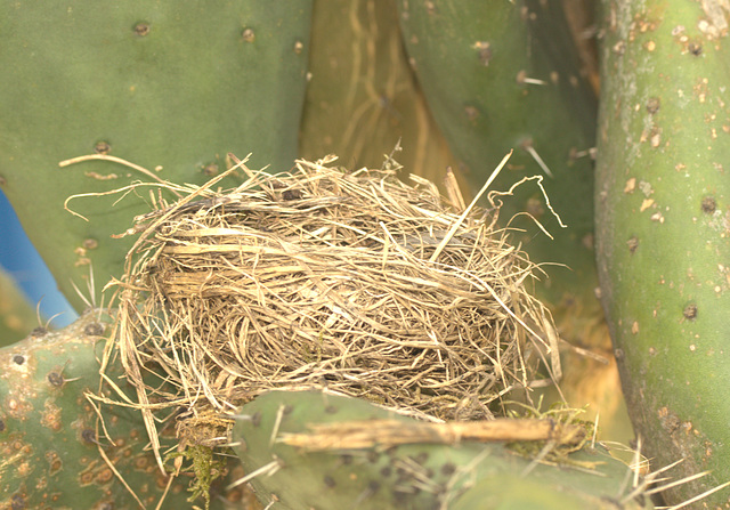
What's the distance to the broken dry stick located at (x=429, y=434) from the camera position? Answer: Approximately 33.7 centimeters.
